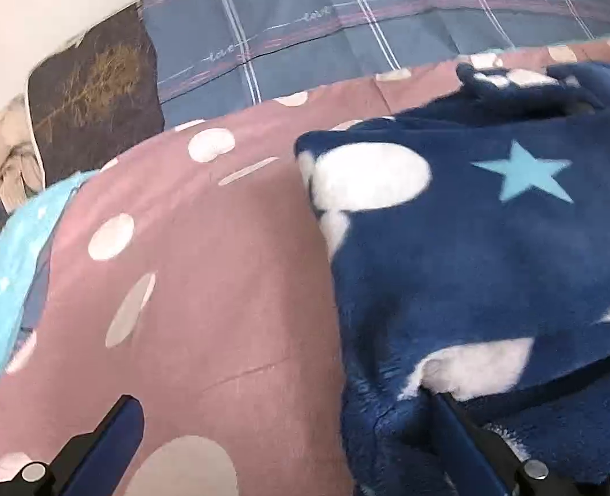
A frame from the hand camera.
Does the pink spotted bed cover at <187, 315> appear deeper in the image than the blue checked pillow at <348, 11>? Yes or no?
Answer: No
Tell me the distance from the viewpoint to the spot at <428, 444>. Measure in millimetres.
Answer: About 85 mm
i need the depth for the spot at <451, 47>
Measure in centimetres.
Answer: About 65.2 cm
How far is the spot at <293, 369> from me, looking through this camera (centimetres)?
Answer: About 13.8 cm
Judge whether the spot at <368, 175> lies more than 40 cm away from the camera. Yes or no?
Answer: No
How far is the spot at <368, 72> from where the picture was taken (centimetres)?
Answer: About 69.4 cm
